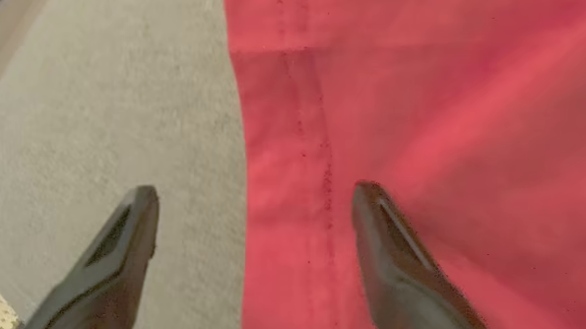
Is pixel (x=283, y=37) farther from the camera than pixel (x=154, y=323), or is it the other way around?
pixel (x=154, y=323)
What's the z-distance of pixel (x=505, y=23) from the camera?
8.8 cm
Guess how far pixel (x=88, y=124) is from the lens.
22.7 cm
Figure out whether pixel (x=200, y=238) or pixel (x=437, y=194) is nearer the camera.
pixel (x=437, y=194)
